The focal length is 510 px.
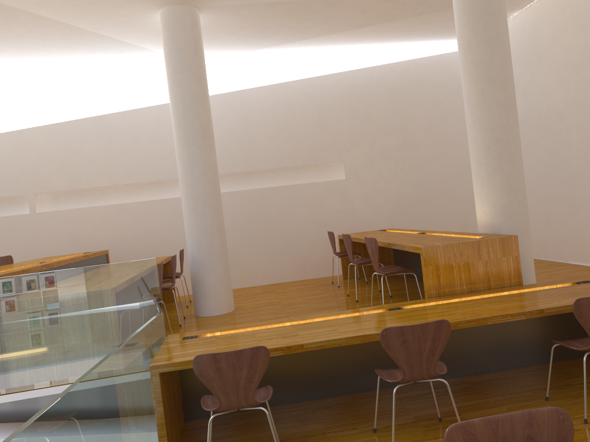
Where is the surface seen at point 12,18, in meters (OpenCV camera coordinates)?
(-2.98, -2.14, 5.39)

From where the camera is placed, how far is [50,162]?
698 cm

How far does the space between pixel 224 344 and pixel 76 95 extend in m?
5.43

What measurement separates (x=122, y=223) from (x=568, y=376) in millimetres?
5657

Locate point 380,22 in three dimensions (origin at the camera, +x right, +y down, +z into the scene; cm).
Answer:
(106, -246, 634)

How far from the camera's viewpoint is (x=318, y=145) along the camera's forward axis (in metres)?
7.39

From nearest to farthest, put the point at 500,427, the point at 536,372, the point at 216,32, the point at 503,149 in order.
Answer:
the point at 500,427 < the point at 536,372 < the point at 503,149 < the point at 216,32

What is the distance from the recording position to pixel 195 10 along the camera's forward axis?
542 centimetres

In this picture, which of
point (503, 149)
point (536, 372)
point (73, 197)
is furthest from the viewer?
point (73, 197)

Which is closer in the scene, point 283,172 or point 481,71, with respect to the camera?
point 481,71

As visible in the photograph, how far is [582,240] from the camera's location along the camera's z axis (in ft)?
19.1

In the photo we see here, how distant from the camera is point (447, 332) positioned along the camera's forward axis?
107 inches

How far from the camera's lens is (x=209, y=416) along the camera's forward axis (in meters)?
3.56

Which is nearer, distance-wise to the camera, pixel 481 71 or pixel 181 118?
pixel 481 71

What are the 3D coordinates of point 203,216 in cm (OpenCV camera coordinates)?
(-95, -5, 533)

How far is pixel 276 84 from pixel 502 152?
12.7ft

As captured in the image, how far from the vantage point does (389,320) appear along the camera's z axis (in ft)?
10.6

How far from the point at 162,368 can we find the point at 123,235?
4.62 m

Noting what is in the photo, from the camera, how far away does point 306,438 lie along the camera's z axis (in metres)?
3.04

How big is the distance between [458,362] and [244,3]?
13.5 feet

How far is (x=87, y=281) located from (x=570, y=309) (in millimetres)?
3102

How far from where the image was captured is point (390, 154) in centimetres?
752
